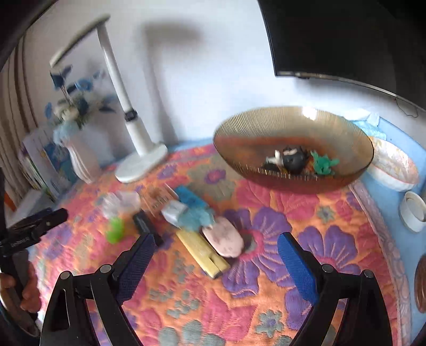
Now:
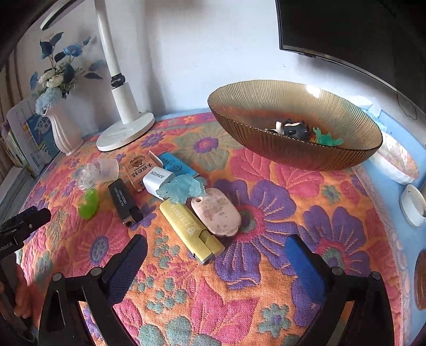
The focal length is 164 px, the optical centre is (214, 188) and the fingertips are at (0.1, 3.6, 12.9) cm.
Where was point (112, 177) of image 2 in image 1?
[134, 208]
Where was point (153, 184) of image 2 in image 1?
[171, 215]
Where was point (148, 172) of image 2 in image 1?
[165, 204]
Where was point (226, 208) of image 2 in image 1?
[231, 234]
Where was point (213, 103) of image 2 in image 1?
[218, 139]
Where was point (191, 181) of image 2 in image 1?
[202, 212]
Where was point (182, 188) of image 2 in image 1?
[195, 218]
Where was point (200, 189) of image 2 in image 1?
[209, 219]
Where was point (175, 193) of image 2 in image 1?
[190, 223]
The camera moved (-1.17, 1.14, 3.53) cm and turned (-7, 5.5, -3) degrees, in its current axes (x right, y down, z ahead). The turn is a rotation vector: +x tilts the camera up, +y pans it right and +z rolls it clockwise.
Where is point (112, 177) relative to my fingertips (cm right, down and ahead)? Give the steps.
Same point in image 1: (134, 208)
Lens distortion: too large to triangulate
Estimated depth ≈ 21.2 cm
Right of the camera ≈ -15.4 cm
Down from the camera ≈ -1.6 cm
From the fingertips = (right, down, depth) - fingertips = (-15.4, -1.6, 21.2) - (0.1, 3.6, 12.9) = (-15.5, -5.2, 8.3) cm
Between the fingers? no
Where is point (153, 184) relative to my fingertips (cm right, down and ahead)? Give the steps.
Same point in image 1: (171, 215)
Lens distortion: small
Without the rotation = (171, 215) rotated by (7, -5.5, 3) degrees = (153, 192)
Parallax in y = 192 - 184 = 8 px, too small to triangulate
Estimated depth ≈ 16.7 cm
Right of the camera ≈ -6.6 cm
Down from the camera ≈ -0.4 cm
From the fingertips = (right, down, depth) - fingertips = (-6.6, -0.4, 16.7) - (0.1, 3.6, 12.9) = (-6.7, -4.0, 3.8) cm
Between the fingers? no
